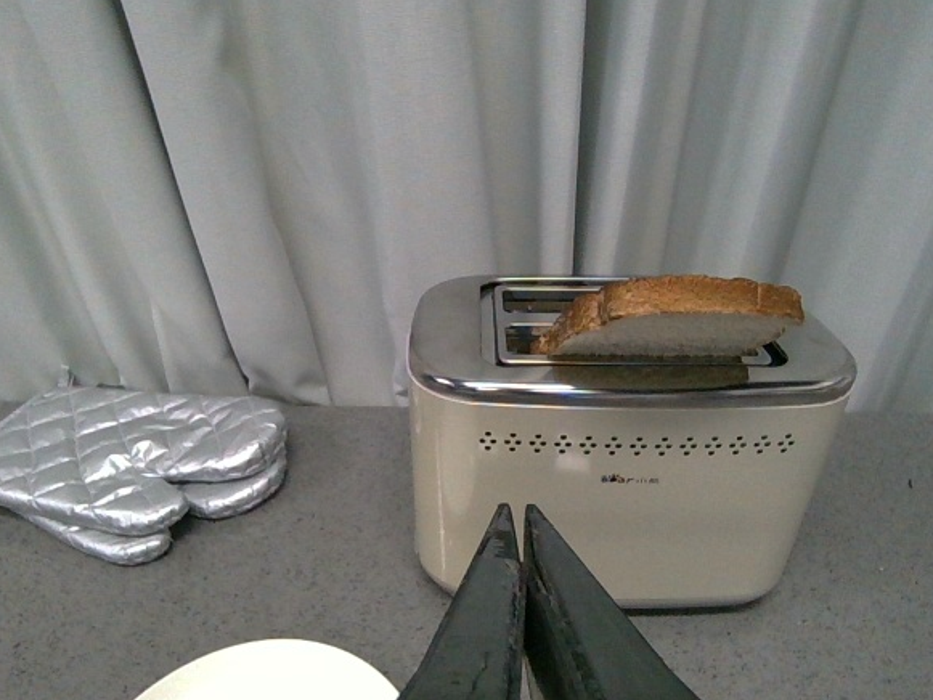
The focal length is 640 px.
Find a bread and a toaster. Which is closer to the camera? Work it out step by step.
Bread: at (665, 313), depth ≈ 26.3 cm
Toaster: at (673, 469), depth ≈ 34.8 cm
Comparison: 26.3 < 34.8
Closer to the camera: bread
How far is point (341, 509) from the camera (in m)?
0.51
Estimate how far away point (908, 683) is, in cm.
38.0
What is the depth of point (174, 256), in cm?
54.8
